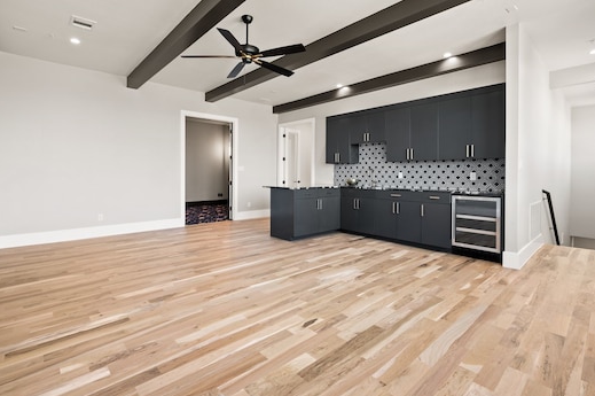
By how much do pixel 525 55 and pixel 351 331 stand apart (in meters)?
4.00

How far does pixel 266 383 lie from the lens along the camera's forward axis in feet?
5.83

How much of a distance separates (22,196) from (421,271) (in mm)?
5966

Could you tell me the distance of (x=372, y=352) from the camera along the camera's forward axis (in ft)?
6.87

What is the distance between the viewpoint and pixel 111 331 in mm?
2334

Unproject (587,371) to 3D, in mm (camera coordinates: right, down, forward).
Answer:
(1709, 1014, 1951)

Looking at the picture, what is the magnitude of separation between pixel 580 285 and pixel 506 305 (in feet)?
3.99

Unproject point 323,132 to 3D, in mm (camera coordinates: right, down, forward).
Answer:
(605, -1538, 7225)

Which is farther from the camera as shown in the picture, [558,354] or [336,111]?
[336,111]

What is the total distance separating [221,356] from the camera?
2.03 m

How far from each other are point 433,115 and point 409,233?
1955 millimetres

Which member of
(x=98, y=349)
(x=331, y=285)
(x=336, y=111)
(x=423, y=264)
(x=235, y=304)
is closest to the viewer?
(x=98, y=349)

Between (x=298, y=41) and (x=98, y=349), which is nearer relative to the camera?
(x=98, y=349)

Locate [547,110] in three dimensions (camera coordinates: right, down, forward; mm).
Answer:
(4121, -1453, 5188)

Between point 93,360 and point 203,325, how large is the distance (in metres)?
0.71

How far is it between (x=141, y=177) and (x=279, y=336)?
501cm

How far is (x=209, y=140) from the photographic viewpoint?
34.3 feet

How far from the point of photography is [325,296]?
2985mm

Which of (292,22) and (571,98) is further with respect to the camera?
(571,98)

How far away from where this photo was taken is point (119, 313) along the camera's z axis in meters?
2.61

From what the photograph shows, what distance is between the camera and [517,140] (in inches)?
151

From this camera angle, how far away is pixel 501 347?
86.4 inches

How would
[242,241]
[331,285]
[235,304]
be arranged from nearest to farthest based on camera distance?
1. [235,304]
2. [331,285]
3. [242,241]
